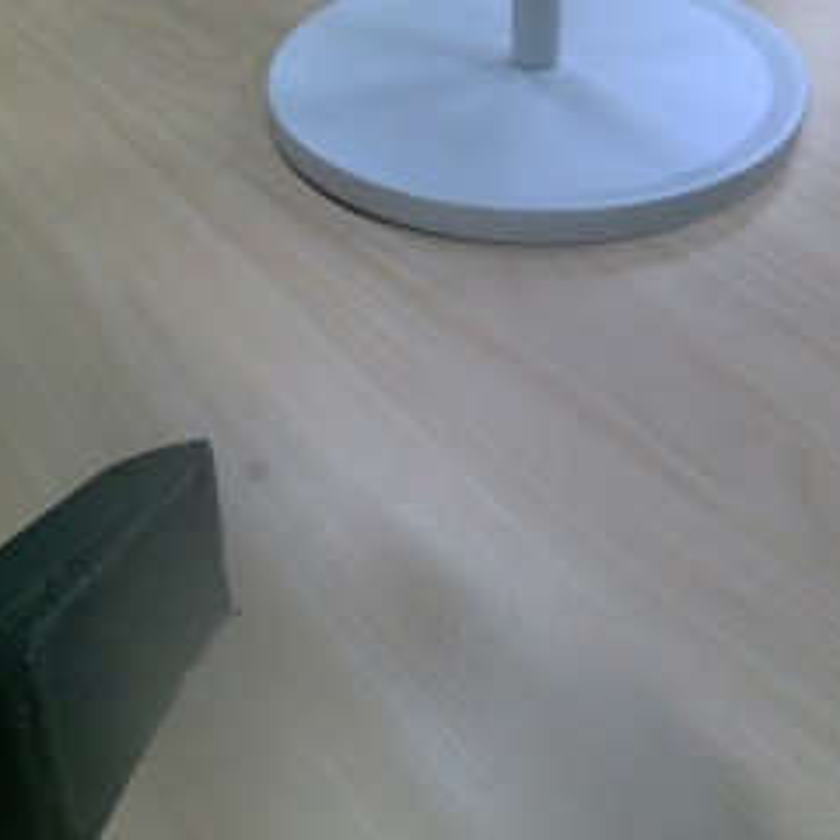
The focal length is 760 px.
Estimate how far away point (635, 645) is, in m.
0.155
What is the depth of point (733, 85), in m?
0.285
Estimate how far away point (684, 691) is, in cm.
14.8
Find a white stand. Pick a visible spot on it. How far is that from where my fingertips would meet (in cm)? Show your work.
Where the fingertips would meet: pixel (566, 463), depth ≈ 11.2 cm
White stand: pixel (586, 131), depth ≈ 26.6 cm
Ahead = object depth - fingertip depth = 26.6 - 11.2 = 15.4 cm
Right of the fingertips ≈ 1.9 cm
Down from the fingertips ≈ -10.7 cm
Total distance = √(ahead² + right² + down²) = √(15.4² + 1.9² + (-10.7)²) = 18.8 cm
